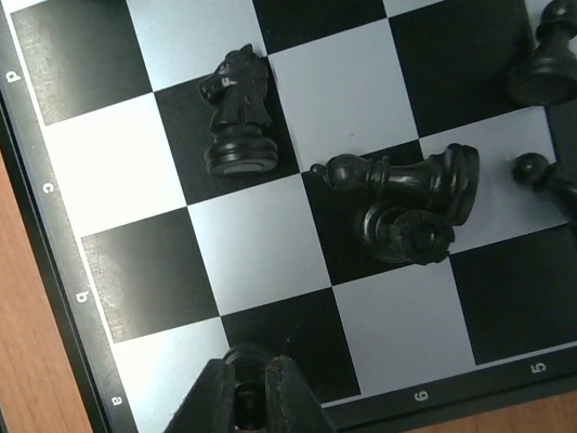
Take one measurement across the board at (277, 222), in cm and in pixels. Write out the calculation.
True span ≈ 14.4 cm
Endpoints: (26, 222), (563, 222)
Span in pixels = 563 - 26 = 537 px
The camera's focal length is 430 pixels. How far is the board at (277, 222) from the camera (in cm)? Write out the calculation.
Depth = focal length · true span / span in pixels = 430 · 14.4 / 537 = 11.5 cm
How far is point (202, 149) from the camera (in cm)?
11.3
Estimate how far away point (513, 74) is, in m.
0.100
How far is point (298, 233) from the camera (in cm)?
11.3
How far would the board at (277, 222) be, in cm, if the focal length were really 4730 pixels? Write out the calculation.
Depth = focal length · true span / span in pixels = 4730 · 14.4 / 537 = 126.8 cm
